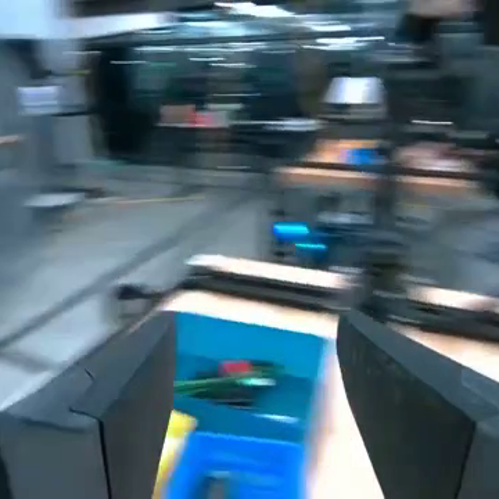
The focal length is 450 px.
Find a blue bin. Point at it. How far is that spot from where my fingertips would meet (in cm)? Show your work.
Where the fingertips would meet: pixel (262, 333), depth: about 11.0 cm
Blue bin: pixel (262, 465), depth: about 45.3 cm
Forward = object depth - fingertip depth = 45.3 - 11.0 = 34.3 cm
Right of the fingertips: about 3.2 cm
Down from the fingertips: about 19.4 cm
Distance = sqrt(forward^2 + right^2 + down^2) = sqrt(34.3^2 + 3.2^2 + 19.4^2) = 39.5 cm
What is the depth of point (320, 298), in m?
0.842
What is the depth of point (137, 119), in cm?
499.1
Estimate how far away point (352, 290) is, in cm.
82.4
